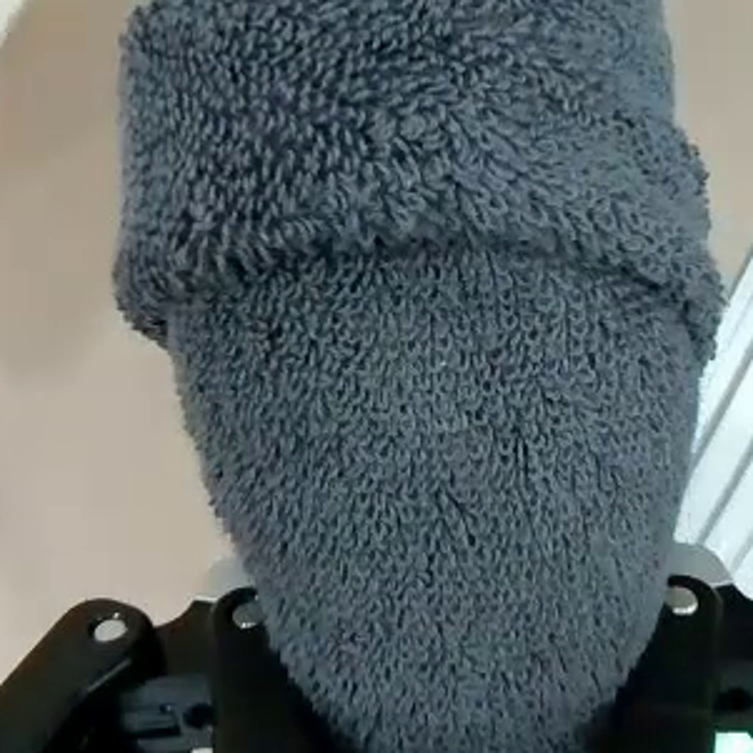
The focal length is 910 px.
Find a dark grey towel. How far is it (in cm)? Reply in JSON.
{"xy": [416, 268], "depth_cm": 8.4}
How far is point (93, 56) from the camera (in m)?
0.35
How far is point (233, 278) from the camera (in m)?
0.09
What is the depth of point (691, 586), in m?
0.10
